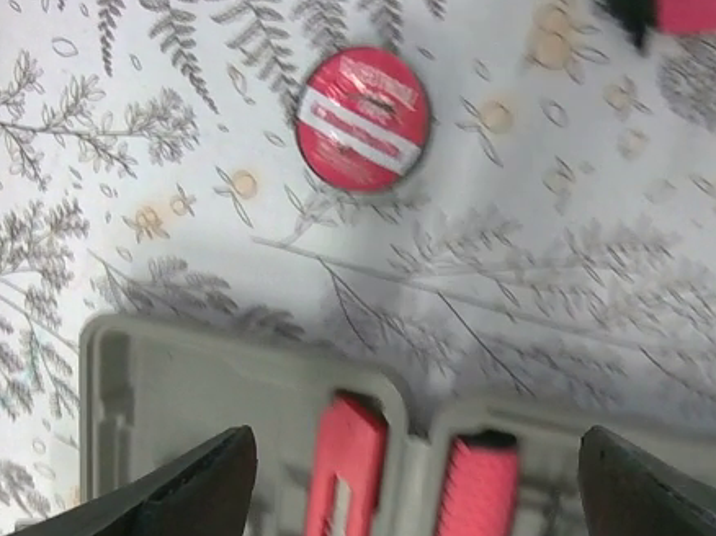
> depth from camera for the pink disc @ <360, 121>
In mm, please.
193
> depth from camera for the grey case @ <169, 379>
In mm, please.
241
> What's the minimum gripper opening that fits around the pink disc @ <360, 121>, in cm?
4.2
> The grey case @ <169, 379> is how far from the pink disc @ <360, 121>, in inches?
4.7
